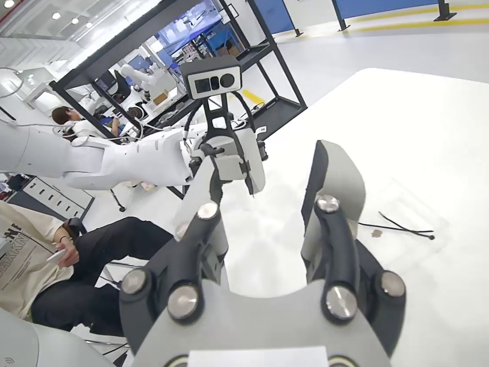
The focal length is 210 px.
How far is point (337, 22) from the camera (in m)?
3.19
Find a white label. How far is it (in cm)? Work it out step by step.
Location: (290, 363)
Edges: (188, 363), (327, 363)
Apparent span = 327 − 188 = 139 px
Physical span ≈ 3.4 cm
Distance from the camera = focal length × physical span / apparent span = 210 × 3.4 / 139 = 5.1 cm
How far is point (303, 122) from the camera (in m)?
0.59
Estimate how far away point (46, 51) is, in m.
3.73
